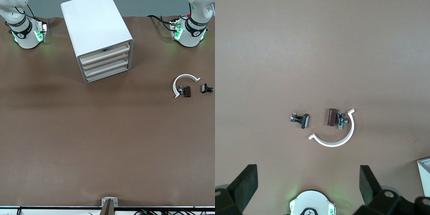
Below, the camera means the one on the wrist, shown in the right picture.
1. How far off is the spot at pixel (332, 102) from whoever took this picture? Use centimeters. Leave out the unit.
63.6
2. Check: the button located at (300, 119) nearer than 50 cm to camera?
No
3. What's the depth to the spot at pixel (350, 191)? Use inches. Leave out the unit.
28.1
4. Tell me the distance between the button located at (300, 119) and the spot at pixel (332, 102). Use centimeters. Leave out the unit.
13.1
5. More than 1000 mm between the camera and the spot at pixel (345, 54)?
No
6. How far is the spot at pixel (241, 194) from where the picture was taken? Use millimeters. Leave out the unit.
119
